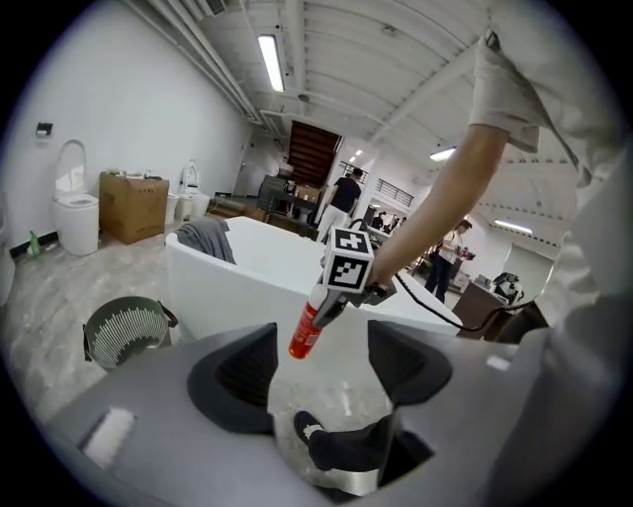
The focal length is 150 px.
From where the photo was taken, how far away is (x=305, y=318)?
304mm

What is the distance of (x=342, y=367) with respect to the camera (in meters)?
0.572

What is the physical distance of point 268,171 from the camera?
499.6 cm

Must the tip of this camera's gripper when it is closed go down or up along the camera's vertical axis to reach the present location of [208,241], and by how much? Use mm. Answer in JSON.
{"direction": "up", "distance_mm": 104}

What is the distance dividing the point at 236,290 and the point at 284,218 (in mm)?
2915

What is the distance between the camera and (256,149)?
4.322 metres

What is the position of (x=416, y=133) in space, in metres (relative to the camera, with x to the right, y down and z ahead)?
(1.880, -2.299, 2.115)

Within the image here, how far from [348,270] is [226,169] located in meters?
4.481

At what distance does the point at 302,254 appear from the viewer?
3.512 feet

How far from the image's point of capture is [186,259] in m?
0.398

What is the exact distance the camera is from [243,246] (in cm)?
98.0

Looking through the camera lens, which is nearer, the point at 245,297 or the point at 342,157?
the point at 245,297

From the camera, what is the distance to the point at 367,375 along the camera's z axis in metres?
0.608

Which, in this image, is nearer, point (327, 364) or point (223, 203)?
point (327, 364)

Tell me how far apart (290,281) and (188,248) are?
74.3cm

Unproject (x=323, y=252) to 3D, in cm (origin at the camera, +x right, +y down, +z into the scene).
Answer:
(3.3, -0.1, 108.2)

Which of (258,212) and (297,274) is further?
(258,212)

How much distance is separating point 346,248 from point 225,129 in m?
4.099

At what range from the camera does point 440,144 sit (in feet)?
6.574

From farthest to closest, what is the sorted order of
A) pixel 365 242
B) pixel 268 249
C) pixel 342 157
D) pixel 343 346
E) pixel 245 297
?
pixel 342 157 → pixel 268 249 → pixel 343 346 → pixel 245 297 → pixel 365 242

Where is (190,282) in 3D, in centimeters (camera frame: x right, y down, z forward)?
(-45.4, 10.8, 42.4)

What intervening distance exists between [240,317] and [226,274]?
169mm

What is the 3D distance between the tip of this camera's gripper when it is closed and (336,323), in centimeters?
41.7

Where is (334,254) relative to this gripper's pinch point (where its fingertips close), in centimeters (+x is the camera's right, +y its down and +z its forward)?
(1.3, -5.0, 9.3)

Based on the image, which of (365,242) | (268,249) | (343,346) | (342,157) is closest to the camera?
(365,242)

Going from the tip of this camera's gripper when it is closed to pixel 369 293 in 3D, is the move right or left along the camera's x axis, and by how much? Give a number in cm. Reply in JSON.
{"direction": "right", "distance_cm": 7.7}

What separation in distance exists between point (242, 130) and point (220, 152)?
3.564 feet
